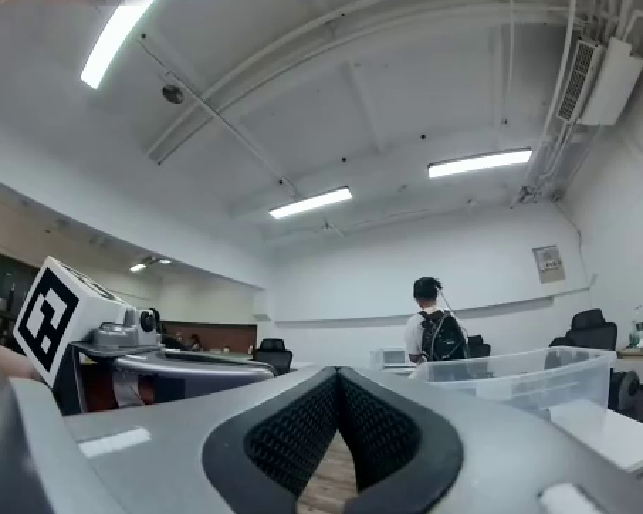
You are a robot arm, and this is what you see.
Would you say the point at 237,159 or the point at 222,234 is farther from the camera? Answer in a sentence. Comparing the point at 222,234 and the point at 237,159, the more distant object is the point at 222,234.
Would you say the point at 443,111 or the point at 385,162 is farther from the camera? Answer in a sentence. Comparing the point at 385,162 and the point at 443,111, the more distant object is the point at 385,162.
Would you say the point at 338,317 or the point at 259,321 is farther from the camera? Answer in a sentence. Comparing the point at 259,321 and the point at 338,317, the more distant object is the point at 259,321.
